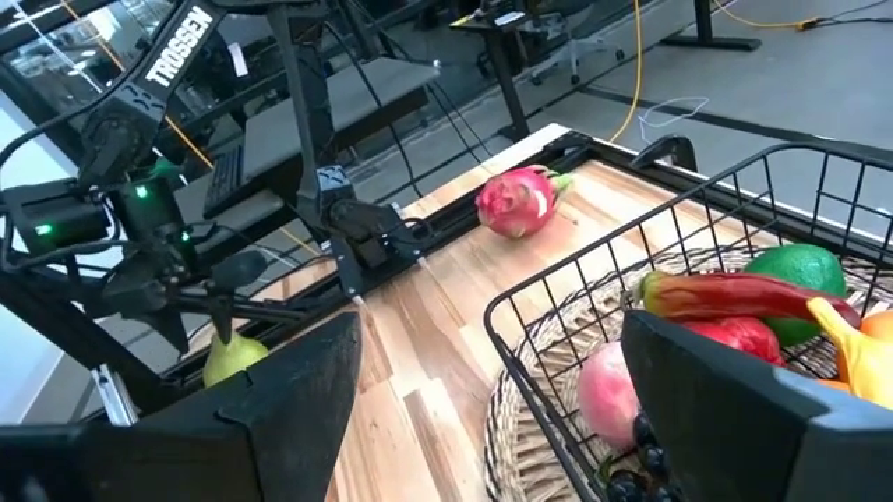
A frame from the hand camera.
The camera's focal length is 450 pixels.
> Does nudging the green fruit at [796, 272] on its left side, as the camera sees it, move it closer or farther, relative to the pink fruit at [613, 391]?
Farther.
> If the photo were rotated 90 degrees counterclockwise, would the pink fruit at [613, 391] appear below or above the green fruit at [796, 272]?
Below.
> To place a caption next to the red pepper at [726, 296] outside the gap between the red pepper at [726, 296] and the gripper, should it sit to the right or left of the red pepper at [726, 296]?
Right.
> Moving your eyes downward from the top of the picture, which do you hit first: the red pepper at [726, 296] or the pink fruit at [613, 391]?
The red pepper.
